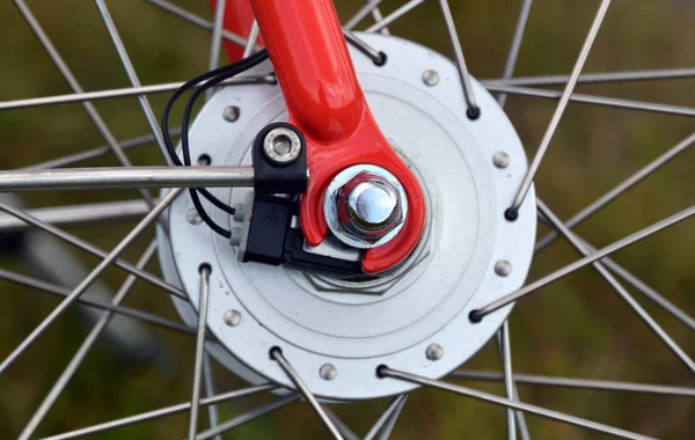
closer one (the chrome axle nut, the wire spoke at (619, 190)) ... The chrome axle nut
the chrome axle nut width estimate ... 19 mm
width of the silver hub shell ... 93 mm
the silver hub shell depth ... 300 mm
